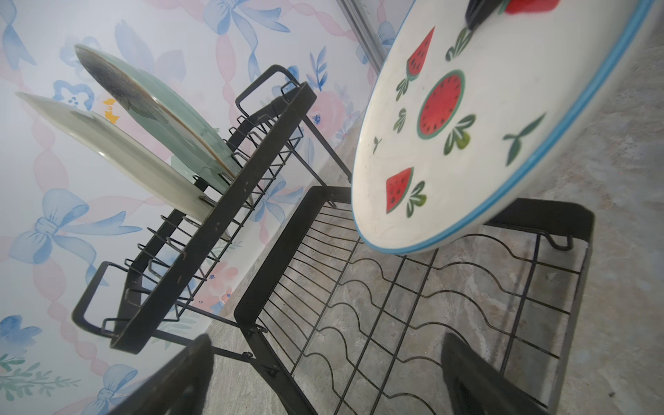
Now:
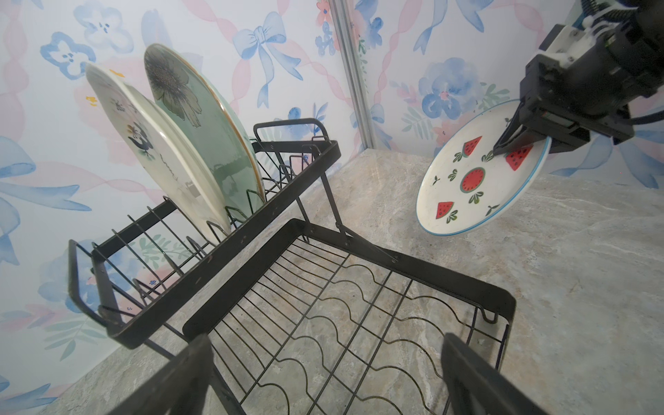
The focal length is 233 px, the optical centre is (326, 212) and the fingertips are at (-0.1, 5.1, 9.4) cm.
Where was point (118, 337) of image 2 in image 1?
[115, 346]
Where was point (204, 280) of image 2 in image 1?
[186, 278]
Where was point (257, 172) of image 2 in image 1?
[217, 154]
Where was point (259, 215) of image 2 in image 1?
[227, 198]
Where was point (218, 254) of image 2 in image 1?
[193, 248]
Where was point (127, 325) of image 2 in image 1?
[122, 334]
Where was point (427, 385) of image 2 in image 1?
[482, 337]
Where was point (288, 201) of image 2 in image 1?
[259, 171]
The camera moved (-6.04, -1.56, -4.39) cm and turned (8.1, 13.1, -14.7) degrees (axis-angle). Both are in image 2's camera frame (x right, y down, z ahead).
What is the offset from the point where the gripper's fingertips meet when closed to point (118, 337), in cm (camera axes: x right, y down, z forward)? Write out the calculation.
Same point in image 1: (115, 346)
Lens distortion: small
Without the rotation = (115, 346) rotated by (-8.1, -13.1, 14.7) degrees = (-94, 355)
Disparity in x = -94 - 118 = -212 px
Pixels from centre = -94 - 326 = -420 px
Depth = (focal length * move right - pixels from centre * move ahead) / disparity = (233 * (-6.04) - (-420) * (-4.39)) / (-212) = (-1407.32 - 1843.8) / (-212) = -3251.12 / (-212) = 15.3 cm
Right of the camera: about -13.8 cm
Down from the camera: about 7.7 cm
From the fingertips = (right, down, depth) - fingertips = (-13.8, 7.7, 15.3) - (-0.1, 5.1, 9.4) = (-13.7, 2.6, 5.9) cm
Would the fingertips close on that exact spot? no
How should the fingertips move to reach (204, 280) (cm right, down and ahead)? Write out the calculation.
Same point in image 1: (186, 278)
Lens distortion: small
Without the rotation = (186, 278) rotated by (-8.1, -13.1, 14.7) degrees = (69, 277)
Disparity in x = 69 - 204 = -135 px
Pixels from centre = 69 - 326 = -257 px
Depth = (focal length * move right - pixels from centre * move ahead) / disparity = (233 * (-6.04) - (-257) * (-4.39)) / (-135) = (-1407.32 - 1128.23) / (-135) = -2535.55 / (-135) = 18.8 cm
Right of the camera: about -9.9 cm
Down from the camera: about 5.1 cm
From the fingertips = (right, down, depth) - fingertips = (-9.9, 5.1, 18.8) - (-0.1, 5.1, 9.4) = (-9.8, 0.0, 9.4) cm
Would the fingertips close on that exact spot? no
